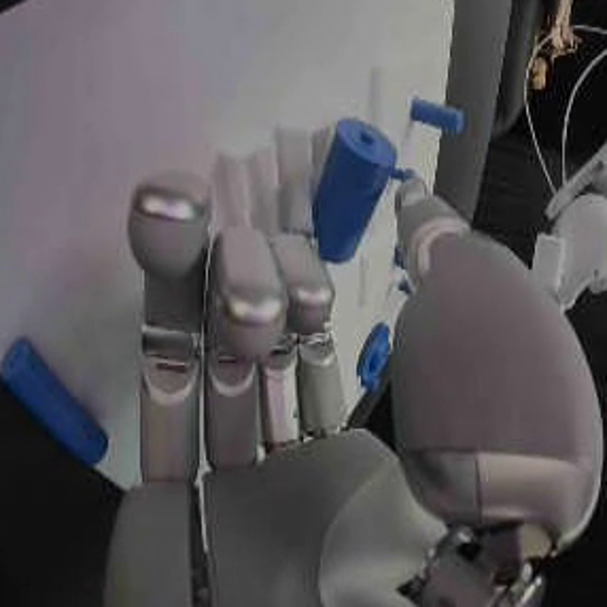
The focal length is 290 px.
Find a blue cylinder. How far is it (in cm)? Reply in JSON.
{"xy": [359, 164], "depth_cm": 13.0}
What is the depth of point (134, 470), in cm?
11.4
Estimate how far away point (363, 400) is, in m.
0.425
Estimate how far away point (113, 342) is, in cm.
9.3
